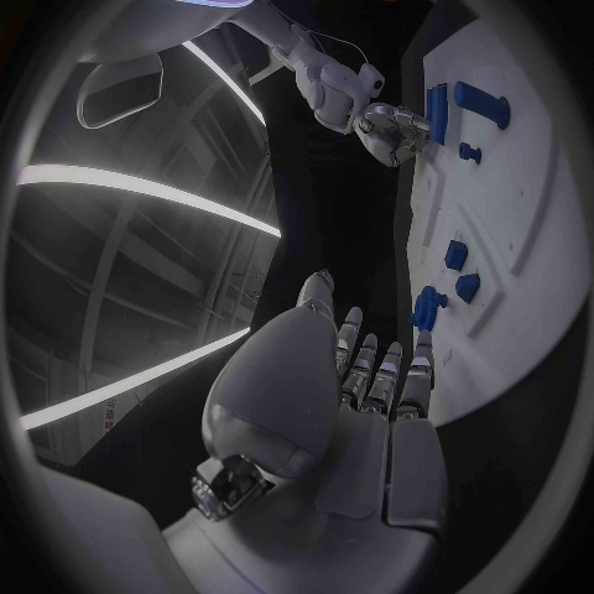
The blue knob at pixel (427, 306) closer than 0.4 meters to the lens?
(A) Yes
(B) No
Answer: A
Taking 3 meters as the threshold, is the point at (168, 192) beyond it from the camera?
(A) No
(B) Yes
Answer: A
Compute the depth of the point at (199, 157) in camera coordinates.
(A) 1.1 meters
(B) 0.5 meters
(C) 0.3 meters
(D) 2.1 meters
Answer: D
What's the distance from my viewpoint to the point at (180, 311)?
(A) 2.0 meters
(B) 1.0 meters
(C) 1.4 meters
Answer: A
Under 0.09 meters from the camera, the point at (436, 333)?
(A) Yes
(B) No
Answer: B
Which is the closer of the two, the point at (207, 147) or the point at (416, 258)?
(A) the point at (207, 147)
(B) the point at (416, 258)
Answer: B
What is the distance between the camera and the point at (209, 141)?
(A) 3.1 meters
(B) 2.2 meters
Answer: B
